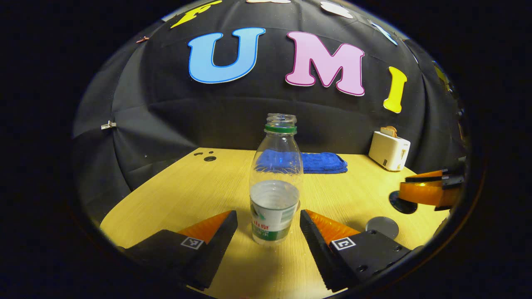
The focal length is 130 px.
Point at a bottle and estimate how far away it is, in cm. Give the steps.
Position in the image: (276, 175)
Edges: (249, 177), (302, 182)
Apparent span = sqrt((302 - 249)**2 + (182 - 177)**2) = 53 px
Real span ~ 5.8 cm
Depth = focal length * real span / apparent span = 130 * 5.8 / 53 = 14.2 cm
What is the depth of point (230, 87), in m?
0.46
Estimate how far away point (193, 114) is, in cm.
51.6
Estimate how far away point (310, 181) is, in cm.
37.9
